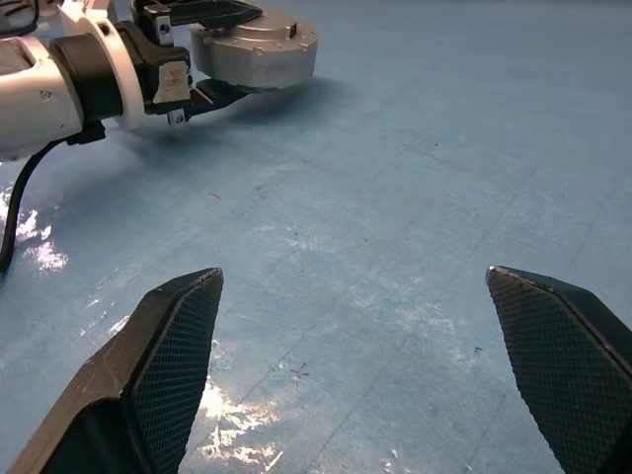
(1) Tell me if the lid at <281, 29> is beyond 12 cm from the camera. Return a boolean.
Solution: true
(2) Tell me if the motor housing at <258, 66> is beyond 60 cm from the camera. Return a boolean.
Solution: false
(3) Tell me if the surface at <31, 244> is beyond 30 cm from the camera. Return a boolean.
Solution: false
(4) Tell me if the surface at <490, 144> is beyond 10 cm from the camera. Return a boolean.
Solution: true
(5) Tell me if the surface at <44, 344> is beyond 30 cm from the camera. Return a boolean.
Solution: false
